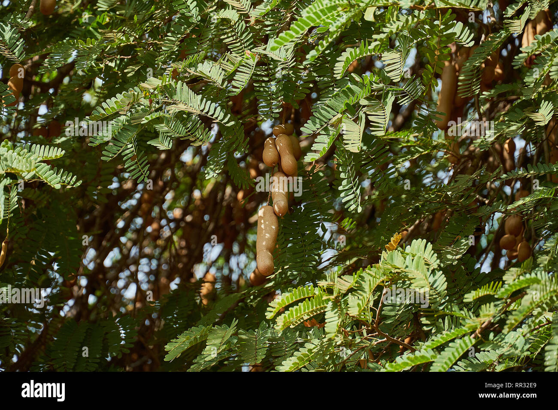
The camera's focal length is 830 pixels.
Q: What is the distance between the camera and the curved tamarind pod located at (266, 239)? Don't use digits.
A: One hundred seventeen centimetres.
Q: From where the camera stands, is the point at (51, 215) or the point at (418, 30) closer?
A: The point at (418, 30).
Q: Estimate the distance between the camera and the point at (171, 99). Don't use digits.
A: One hundred fifteen centimetres.
